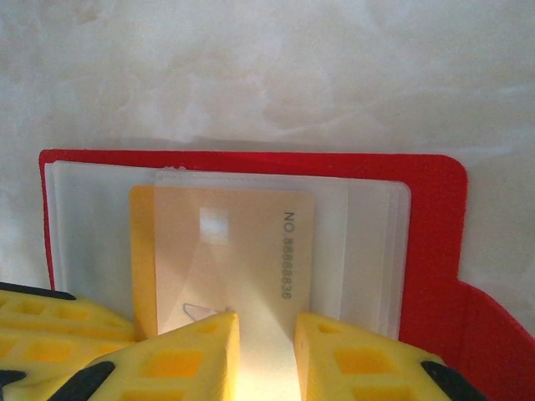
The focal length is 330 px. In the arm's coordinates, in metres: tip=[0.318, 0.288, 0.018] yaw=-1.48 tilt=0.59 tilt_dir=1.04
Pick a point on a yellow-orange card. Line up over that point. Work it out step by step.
Yellow-orange card: pixel (221, 251)
Where the gripper would land: (269, 328)
Offset right in the picture ≈ -0.013 m
Offset up in the picture ≈ 0.022 m
Picture right, in the arm's axes = (cos(yaw), sin(yaw)) = (cos(-1.48), sin(-1.48)) = (0.091, -0.996)
Picture up, in the arm's axes = (-sin(yaw), cos(yaw)) = (0.996, 0.091)
Move = offset right × picture right + offset up × picture up = -0.013 × (0.091, -0.996) + 0.022 × (0.996, 0.091) = (0.021, 0.015) m
Goal = tip + move = (0.318, 0.288) + (0.021, 0.015) = (0.339, 0.303) m
Distance to move = √(0.021² + 0.015²) = 0.026 m
Lined up already (within 0.02 m)? 0.026 ≥ 0.02, so no
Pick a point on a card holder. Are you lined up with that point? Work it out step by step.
Card holder: pixel (430, 209)
Where the gripper would land: (269, 328)
Offset right in the picture ≈ 0.039 m
Offset up in the picture ≈ 0.036 m
Picture right, in the arm's axes = (cos(yaw), sin(yaw)) = (cos(-1.48), sin(-1.48)) = (0.091, -0.996)
Picture up, in the arm's axes = (-sin(yaw), cos(yaw)) = (0.996, 0.091)
Move = offset right × picture right + offset up × picture up = 0.039 × (0.091, -0.996) + 0.036 × (0.996, 0.091) = (0.039, -0.036) m
Goal = tip + move = (0.318, 0.288) + (0.039, -0.036) = (0.357, 0.252) m
Distance to move = √(0.039² + (-0.036)²) = 0.053 m
Lined up (within 0.02 m)? 0.053 ≥ 0.02, so no
